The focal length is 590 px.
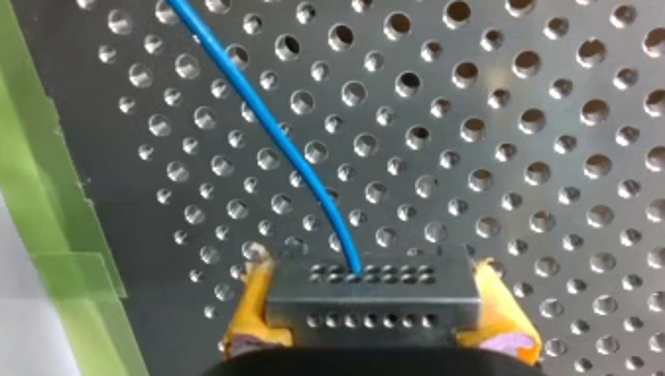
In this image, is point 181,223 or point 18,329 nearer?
point 181,223

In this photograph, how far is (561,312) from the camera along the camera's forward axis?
0.772ft

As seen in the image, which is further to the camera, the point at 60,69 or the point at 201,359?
the point at 201,359

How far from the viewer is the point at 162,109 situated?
23.6 centimetres

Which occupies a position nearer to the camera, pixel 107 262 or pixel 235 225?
pixel 235 225

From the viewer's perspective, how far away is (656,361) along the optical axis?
0.770 feet

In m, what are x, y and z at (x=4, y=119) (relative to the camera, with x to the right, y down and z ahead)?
(-0.136, -0.028, 0.255)

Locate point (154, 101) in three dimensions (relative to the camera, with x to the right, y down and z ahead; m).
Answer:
(-0.069, -0.033, 0.235)

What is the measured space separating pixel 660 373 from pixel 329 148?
167 mm

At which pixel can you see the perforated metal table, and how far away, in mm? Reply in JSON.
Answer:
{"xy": [612, 152], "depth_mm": 203}

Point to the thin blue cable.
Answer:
[258,113]

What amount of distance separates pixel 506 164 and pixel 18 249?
0.746ft

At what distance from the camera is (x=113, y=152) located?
250 millimetres

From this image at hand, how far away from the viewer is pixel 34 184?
26.7 cm

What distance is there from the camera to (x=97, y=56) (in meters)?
0.232

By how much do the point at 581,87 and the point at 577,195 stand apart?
41 mm

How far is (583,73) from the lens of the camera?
7.63 inches

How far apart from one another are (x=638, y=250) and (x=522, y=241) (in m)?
0.042

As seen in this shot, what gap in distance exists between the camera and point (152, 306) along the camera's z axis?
283 mm
